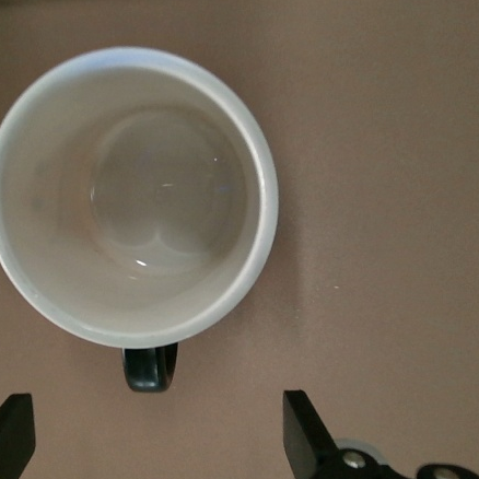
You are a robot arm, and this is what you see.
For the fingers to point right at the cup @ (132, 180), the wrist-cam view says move up.
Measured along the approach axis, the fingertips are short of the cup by 67 millimeters.
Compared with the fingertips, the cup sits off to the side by 17 millimeters left.
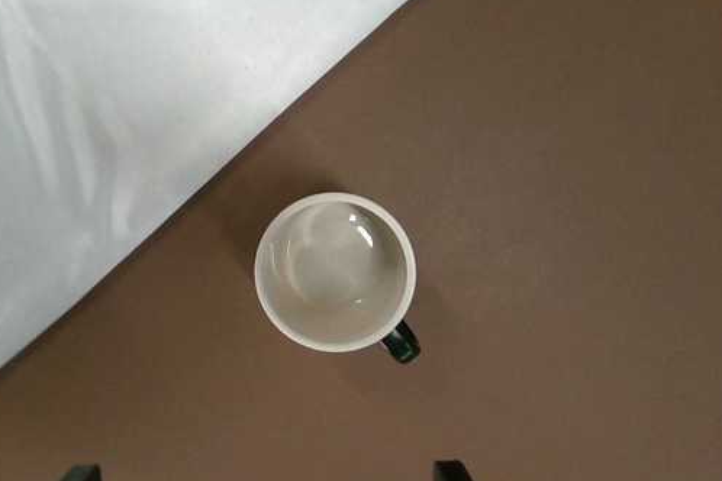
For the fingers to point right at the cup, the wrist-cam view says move up.
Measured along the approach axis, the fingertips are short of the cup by 254 millimeters.
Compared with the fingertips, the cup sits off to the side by 36 millimeters right.
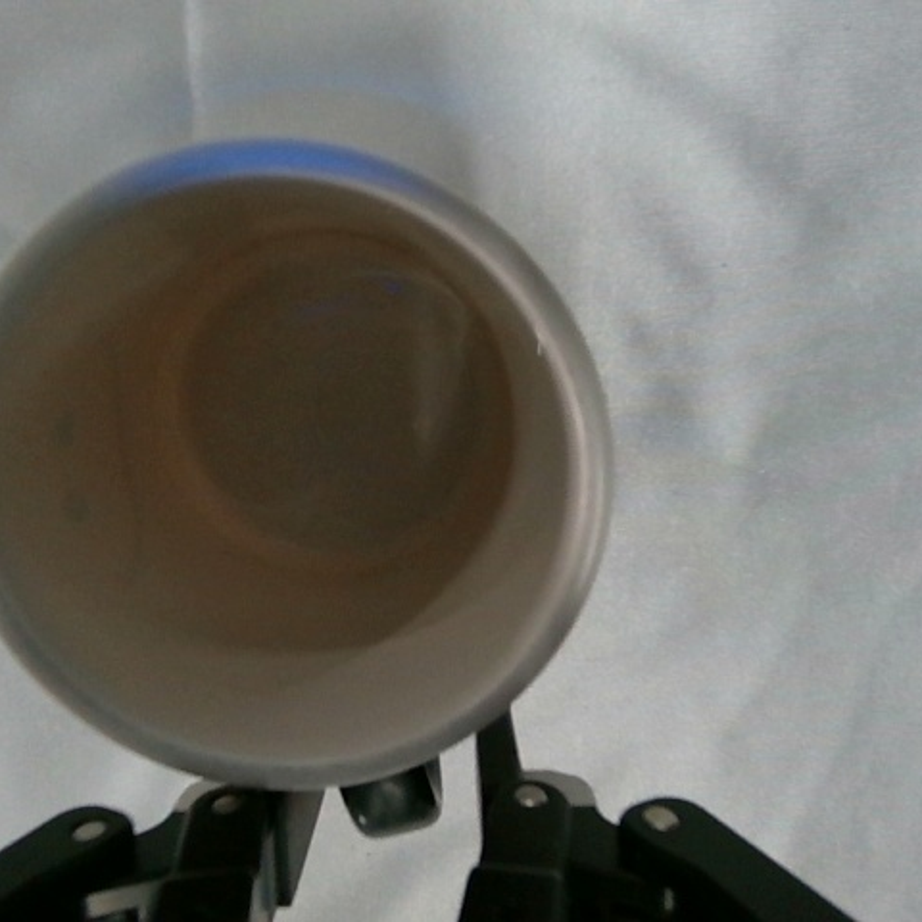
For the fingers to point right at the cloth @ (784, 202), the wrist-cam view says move up.
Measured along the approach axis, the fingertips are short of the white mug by 18 millimeters.
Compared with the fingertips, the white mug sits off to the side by 29 millimeters left.
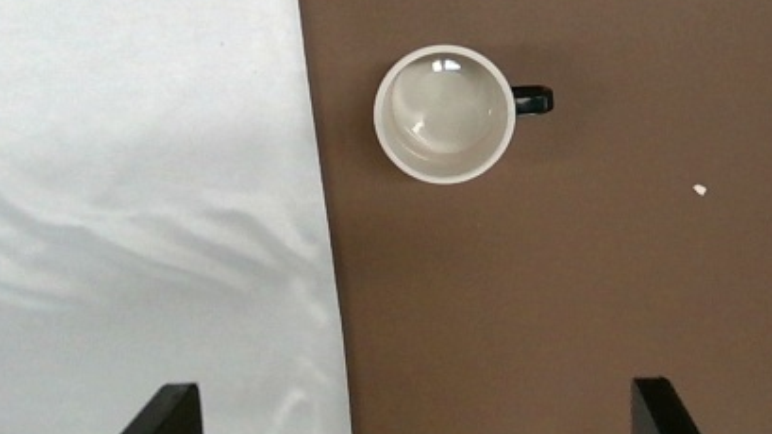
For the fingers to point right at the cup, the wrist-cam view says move up.
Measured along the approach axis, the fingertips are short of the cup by 417 millimeters.
